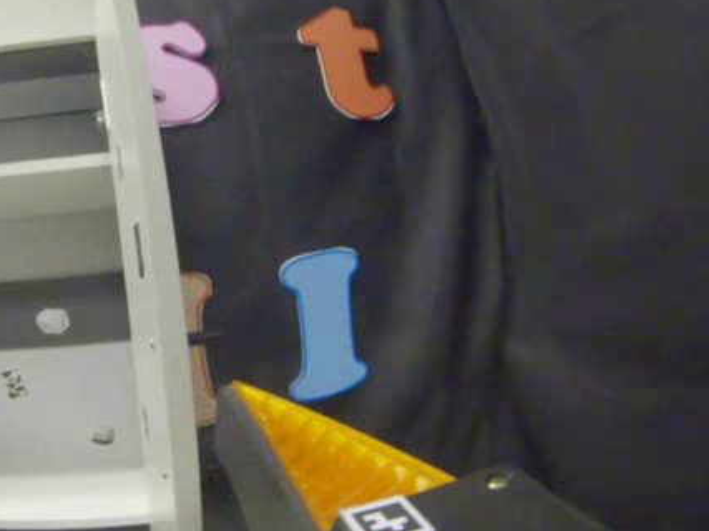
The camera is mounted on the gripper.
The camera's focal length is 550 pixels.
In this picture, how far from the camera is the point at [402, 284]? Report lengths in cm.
about 109.6 centimetres
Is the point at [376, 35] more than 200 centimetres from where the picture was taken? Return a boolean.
false
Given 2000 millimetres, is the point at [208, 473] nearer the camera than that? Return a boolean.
true
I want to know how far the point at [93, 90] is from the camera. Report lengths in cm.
about 66.9 centimetres
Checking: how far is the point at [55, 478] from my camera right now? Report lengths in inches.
about 24.7 inches
